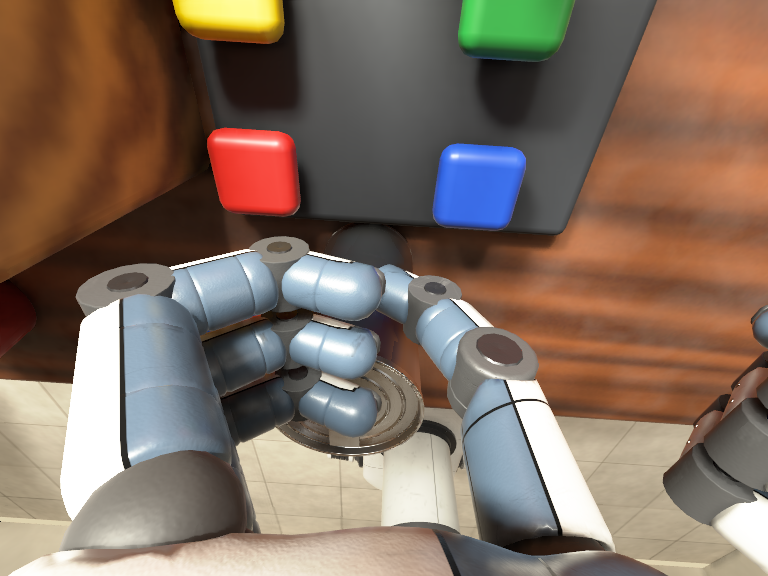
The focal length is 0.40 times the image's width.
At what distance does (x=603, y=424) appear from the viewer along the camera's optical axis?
165.6 centimetres

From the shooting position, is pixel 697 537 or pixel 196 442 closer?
pixel 196 442

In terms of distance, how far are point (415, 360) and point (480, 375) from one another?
0.196 feet

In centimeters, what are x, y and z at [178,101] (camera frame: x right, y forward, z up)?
(-10.7, 16.9, 9.7)

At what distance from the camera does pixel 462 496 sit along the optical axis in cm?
215.2

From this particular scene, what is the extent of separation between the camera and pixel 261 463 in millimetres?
2006

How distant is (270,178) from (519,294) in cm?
19.8

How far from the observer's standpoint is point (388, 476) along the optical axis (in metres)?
0.705

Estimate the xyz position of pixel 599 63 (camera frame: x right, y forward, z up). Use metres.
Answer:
(0.106, 0.160, 0.110)

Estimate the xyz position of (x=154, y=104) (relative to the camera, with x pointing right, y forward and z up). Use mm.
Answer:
(-108, 153, 86)

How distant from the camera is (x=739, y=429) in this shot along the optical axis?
8.8 centimetres

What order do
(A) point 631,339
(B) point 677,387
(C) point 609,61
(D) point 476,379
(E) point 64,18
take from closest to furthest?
(D) point 476,379
(E) point 64,18
(C) point 609,61
(A) point 631,339
(B) point 677,387

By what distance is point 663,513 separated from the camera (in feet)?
7.163

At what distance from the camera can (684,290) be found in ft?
0.818

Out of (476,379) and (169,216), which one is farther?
(169,216)

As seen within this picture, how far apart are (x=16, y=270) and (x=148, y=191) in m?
0.065

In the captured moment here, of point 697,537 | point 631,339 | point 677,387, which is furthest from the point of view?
point 697,537

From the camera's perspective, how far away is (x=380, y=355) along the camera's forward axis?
4.85 inches

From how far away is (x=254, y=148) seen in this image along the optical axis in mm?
161

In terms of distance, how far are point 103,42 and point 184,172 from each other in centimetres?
6.2

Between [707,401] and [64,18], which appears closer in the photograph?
[64,18]

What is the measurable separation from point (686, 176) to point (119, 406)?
0.942 feet
